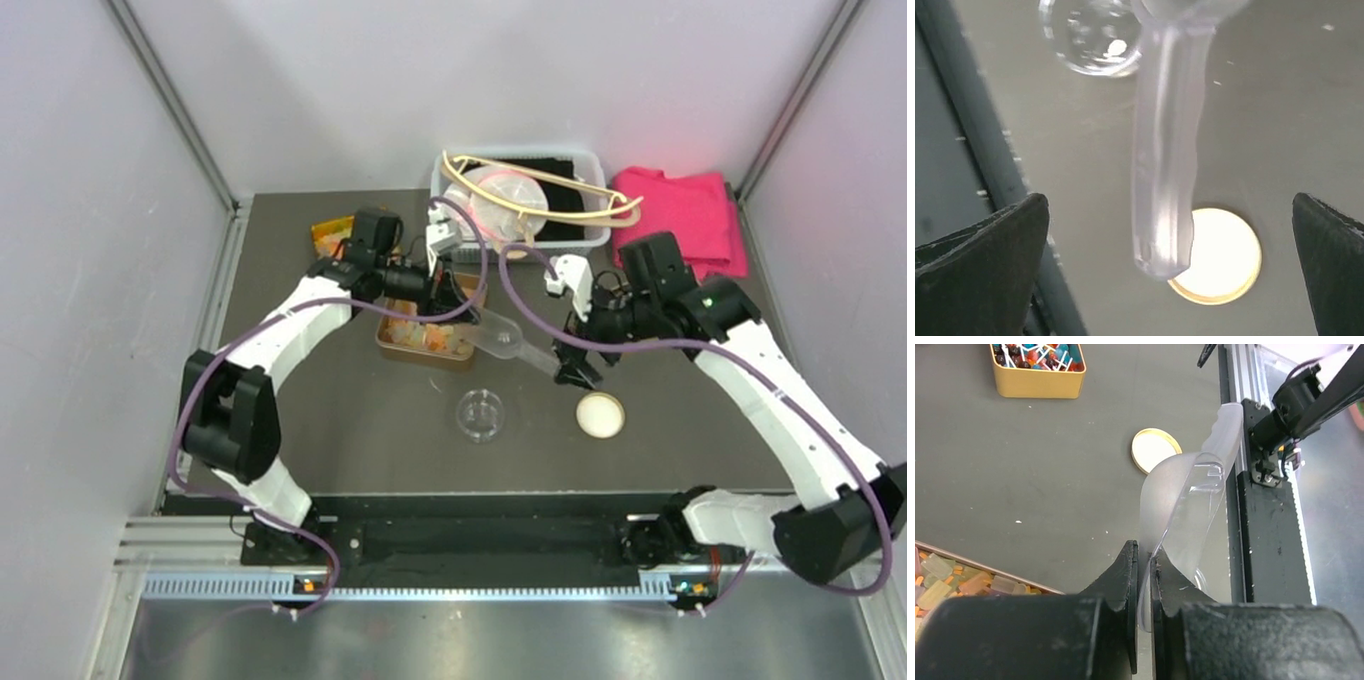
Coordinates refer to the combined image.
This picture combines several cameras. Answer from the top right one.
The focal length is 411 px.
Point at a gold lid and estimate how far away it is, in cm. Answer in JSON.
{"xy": [1227, 259], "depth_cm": 36.4}
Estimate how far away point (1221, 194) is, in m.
0.365
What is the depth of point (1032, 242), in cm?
13.2
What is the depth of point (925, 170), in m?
0.369
